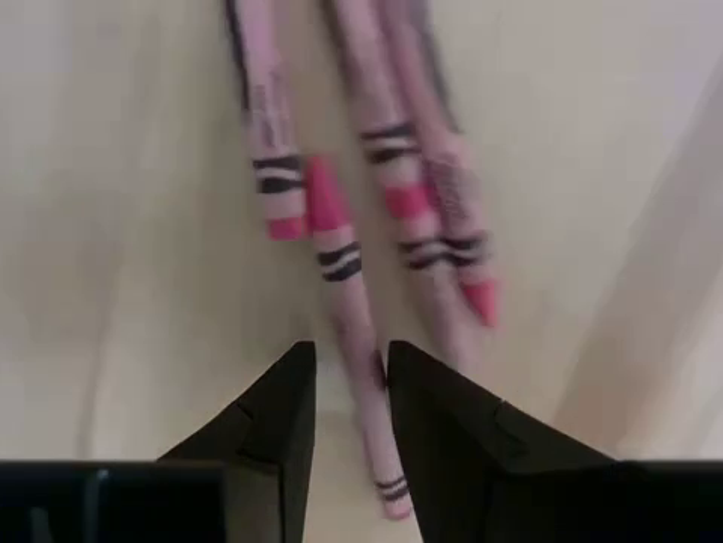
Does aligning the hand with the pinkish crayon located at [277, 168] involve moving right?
No
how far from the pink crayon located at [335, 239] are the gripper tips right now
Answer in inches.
1 in
